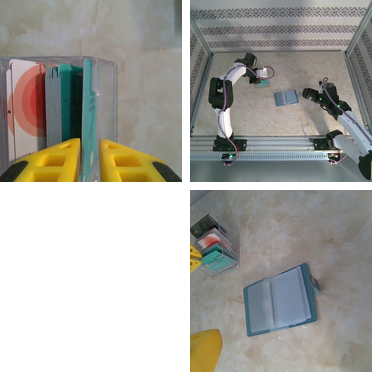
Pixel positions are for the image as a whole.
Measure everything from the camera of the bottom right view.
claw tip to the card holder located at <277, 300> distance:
7.8in
